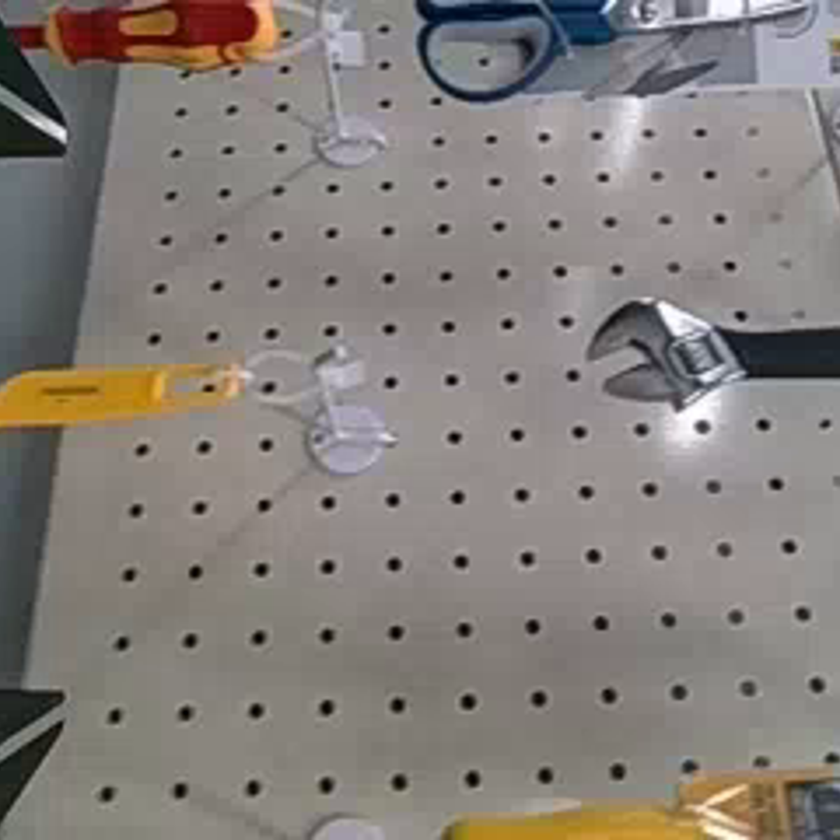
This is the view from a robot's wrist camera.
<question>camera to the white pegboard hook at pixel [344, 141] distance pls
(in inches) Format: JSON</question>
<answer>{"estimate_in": 16.3}</answer>
